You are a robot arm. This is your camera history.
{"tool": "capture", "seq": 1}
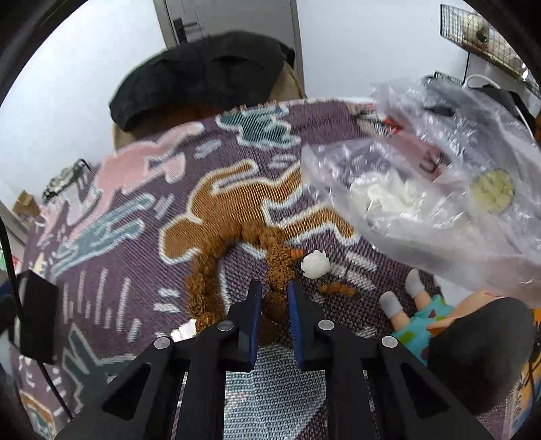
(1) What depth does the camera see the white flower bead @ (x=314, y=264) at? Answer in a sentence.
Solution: The white flower bead @ (x=314, y=264) appears at a camera distance of 13.5 centimetres.
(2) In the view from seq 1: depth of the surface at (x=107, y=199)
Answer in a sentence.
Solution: Along the camera's viewing axis, the surface at (x=107, y=199) is 23.8 centimetres out.
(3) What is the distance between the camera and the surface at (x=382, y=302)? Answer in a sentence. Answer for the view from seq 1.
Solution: Along the camera's viewing axis, the surface at (x=382, y=302) is 11.8 centimetres out.
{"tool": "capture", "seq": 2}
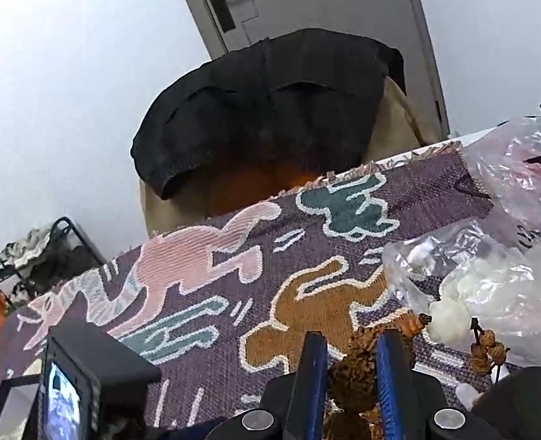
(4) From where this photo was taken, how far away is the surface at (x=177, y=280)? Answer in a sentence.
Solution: The distance between the lens and the surface at (x=177, y=280) is 47.9 centimetres.
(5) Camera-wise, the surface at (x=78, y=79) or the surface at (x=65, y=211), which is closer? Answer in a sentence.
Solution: Comparing how far the surface at (x=78, y=79) and the surface at (x=65, y=211) are from the camera, the nearer is the surface at (x=78, y=79).
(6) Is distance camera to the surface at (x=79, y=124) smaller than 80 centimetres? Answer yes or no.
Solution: No
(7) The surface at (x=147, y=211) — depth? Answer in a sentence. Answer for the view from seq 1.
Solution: The surface at (x=147, y=211) lies at roughly 20.6 centimetres from the camera.
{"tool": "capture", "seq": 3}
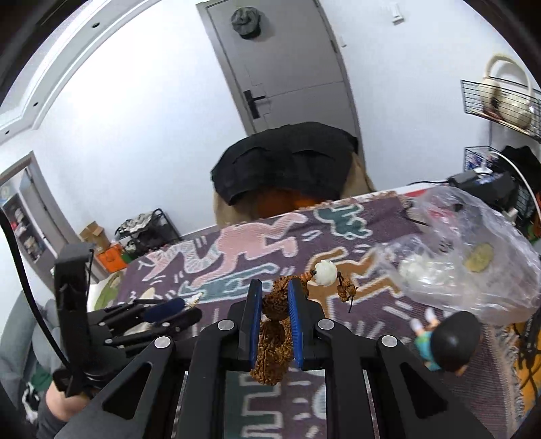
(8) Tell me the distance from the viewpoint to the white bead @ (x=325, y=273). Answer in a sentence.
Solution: The white bead @ (x=325, y=273) appears at a camera distance of 13.4 centimetres.
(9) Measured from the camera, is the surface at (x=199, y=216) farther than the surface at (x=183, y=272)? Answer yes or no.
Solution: Yes
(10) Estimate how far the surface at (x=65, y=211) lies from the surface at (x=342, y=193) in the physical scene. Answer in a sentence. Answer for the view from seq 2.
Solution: The surface at (x=342, y=193) and the surface at (x=65, y=211) sit about 186.2 centimetres from each other.
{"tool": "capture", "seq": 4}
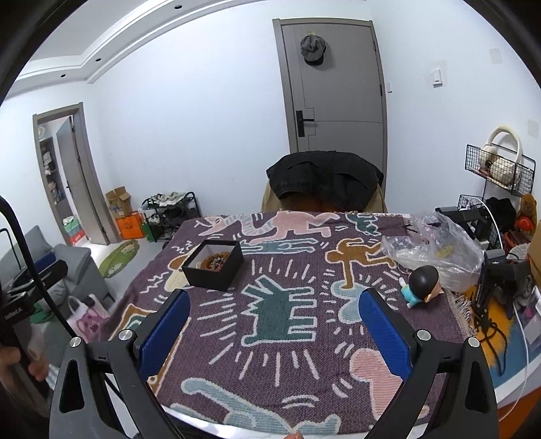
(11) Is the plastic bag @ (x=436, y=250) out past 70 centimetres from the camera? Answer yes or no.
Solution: No
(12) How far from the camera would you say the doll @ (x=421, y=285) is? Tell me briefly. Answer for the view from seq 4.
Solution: The depth at the doll @ (x=421, y=285) is 28.6 centimetres.
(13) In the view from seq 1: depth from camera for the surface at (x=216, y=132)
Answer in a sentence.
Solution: From where the picture was taken, the surface at (x=216, y=132) is about 26.1 centimetres away.
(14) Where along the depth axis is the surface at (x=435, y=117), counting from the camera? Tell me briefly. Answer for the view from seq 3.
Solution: The surface at (x=435, y=117) is at a depth of 55.3 centimetres.
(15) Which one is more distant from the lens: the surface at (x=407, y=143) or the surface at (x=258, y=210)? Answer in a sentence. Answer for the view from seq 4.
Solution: When the surface at (x=407, y=143) and the surface at (x=258, y=210) are compared by camera distance, the farther is the surface at (x=258, y=210).
